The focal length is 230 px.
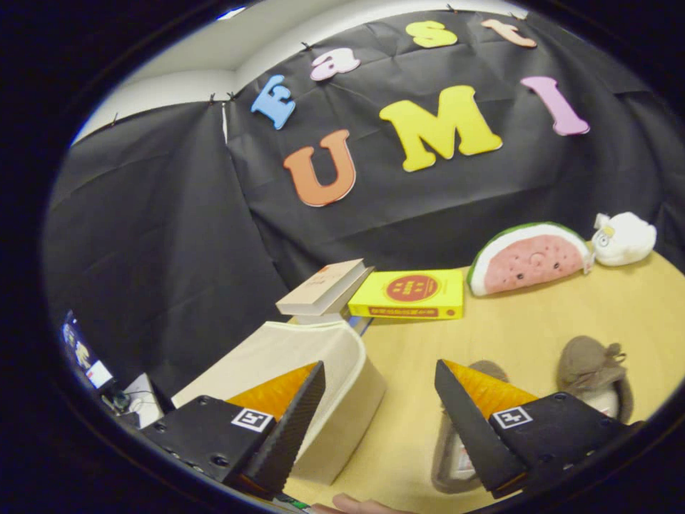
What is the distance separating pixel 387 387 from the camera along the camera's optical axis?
31.9cm

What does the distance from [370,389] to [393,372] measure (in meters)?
0.094

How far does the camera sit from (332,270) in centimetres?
73.9

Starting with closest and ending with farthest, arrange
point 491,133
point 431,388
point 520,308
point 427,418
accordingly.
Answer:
1. point 427,418
2. point 431,388
3. point 520,308
4. point 491,133

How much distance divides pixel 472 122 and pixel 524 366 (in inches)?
31.55

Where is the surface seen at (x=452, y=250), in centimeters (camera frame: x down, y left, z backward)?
(-2.9, -38.0, -74.1)

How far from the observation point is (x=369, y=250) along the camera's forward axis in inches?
35.35

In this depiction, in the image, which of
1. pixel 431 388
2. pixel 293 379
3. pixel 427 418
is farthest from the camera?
pixel 431 388

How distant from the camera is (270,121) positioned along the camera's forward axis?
3.134 ft

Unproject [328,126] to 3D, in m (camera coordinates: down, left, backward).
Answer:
(-0.629, 0.088, -0.827)

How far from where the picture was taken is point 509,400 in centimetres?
6.3

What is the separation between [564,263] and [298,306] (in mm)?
647

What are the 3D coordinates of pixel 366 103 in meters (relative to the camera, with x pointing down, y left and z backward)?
(-0.685, -0.055, -0.701)

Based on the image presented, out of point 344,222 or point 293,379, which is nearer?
point 293,379

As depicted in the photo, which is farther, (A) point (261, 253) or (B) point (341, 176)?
(A) point (261, 253)

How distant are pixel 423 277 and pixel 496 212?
378mm

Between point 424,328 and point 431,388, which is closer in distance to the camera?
point 431,388

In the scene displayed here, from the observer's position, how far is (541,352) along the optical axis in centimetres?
22.6

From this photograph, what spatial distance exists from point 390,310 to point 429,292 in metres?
0.101

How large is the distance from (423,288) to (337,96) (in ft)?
3.080

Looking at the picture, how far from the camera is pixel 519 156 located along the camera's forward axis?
1.660 ft

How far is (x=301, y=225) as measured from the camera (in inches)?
40.25

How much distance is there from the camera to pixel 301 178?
963mm
